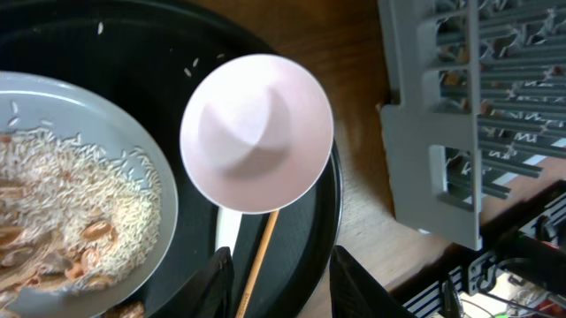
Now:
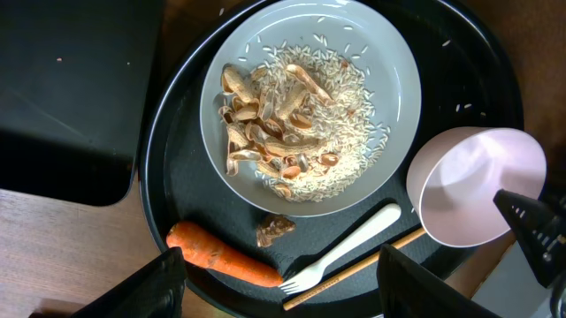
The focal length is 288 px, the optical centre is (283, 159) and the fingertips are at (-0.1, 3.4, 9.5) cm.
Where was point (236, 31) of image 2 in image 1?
out of view
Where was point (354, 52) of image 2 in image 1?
[9, 118]
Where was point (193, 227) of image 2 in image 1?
out of view
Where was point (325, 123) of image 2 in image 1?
[46, 209]
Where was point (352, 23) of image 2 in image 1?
out of view
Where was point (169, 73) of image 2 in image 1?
out of view
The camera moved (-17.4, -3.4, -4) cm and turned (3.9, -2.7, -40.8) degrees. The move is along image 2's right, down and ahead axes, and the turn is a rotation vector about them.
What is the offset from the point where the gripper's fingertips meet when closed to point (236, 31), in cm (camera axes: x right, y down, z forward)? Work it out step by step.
In image 1: out of view, so can't triangulate
Depth: about 21.0 cm
Right of the camera = (x - centre x) * depth / focal length = (236 - 283) * 21.0 / 288 = -3.4 cm
Down from the camera = (y - centre y) * depth / focal length = (31 - 159) * 21.0 / 288 = -9.3 cm
From the fingertips = (right, down, depth) - fingertips = (-3.4, -9.3, 21.0) - (-0.1, 3.4, 9.5) = (-3.3, -12.7, 11.5) cm
Between the fingers? no
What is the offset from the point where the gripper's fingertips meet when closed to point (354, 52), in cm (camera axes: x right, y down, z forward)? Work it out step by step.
In image 1: (9, 118)
Lens distortion: small
Without the rotation = (9, 118) rotated by (-3.9, 2.7, 40.8) degrees = (119, -16)
Shift in x = 119 - 354 = -235 px
Pixels from centre = 119 - 283 = -164 px
Depth = (focal length * move right - pixels from centre * move ahead) / shift = (288 * (-17.4) - (-164) * (-4)) / (-235) = (-5011.2 - 656) / (-235) = -5667.2 / (-235) = 24.1 cm
Right of the camera = (x - centre x) * depth / focal length = (354 - 283) * 24.1 / 288 = 5.9 cm
Down from the camera = (y - centre y) * depth / focal length = (52 - 159) * 24.1 / 288 = -9.0 cm
From the fingertips = (right, down, depth) - fingertips = (5.9, -9.0, 24.1) - (-0.1, 3.4, 9.5) = (6.0, -12.4, 14.6) cm
Between the fingers? no
